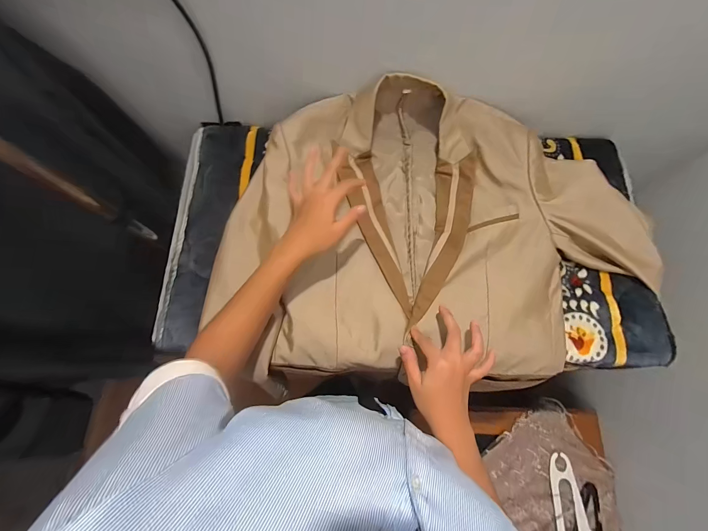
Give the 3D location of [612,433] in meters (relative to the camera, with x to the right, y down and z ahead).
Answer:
(0.814, 0.530, 0.949)

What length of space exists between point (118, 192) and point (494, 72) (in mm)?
634

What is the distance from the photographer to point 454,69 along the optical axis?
17.94 inches

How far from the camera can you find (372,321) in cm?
45.5

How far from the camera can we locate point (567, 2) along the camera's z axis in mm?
366

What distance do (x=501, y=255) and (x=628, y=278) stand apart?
211 mm

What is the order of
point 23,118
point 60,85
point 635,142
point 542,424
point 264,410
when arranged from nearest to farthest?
point 264,410
point 23,118
point 60,85
point 635,142
point 542,424

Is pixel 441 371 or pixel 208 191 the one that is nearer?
pixel 441 371

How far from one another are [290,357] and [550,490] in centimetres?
82.0

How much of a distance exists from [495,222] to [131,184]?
2.080 feet

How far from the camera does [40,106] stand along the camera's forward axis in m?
0.397

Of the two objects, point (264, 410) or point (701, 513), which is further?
point (701, 513)

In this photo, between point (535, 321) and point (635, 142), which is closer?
point (535, 321)

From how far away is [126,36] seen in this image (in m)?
0.475

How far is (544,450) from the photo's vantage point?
31.81 inches

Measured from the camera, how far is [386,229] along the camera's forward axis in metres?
0.501

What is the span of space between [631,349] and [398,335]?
0.348 meters

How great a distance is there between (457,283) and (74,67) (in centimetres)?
67.2

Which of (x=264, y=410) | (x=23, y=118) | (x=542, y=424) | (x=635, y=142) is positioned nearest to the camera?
(x=264, y=410)

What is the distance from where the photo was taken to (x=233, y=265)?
473mm

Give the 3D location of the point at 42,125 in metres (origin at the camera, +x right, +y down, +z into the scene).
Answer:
(-0.406, -0.184, 0.393)

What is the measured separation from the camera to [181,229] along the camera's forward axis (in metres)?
0.515

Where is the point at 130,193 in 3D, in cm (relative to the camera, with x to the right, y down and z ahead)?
(-40.3, -13.0, 54.3)
